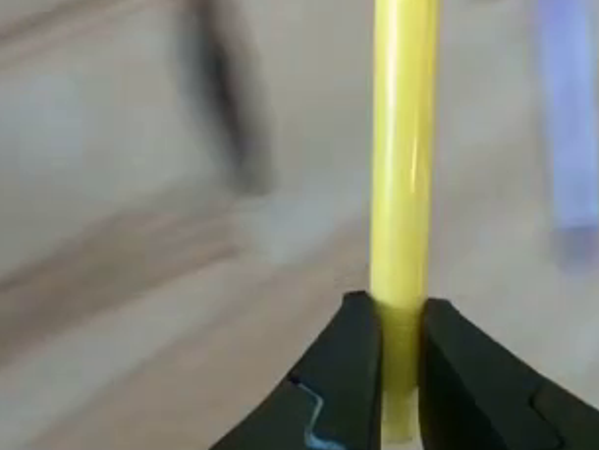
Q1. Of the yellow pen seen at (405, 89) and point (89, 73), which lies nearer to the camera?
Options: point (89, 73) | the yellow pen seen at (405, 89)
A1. the yellow pen seen at (405, 89)

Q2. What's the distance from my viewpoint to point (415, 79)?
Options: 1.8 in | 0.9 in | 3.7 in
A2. 3.7 in

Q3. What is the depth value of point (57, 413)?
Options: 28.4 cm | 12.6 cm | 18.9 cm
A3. 18.9 cm

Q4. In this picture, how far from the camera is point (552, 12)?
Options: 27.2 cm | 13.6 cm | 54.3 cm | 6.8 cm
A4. 27.2 cm

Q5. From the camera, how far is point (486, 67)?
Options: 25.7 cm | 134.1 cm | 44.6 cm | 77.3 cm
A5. 25.7 cm

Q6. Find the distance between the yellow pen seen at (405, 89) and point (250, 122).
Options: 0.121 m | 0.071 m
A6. 0.121 m

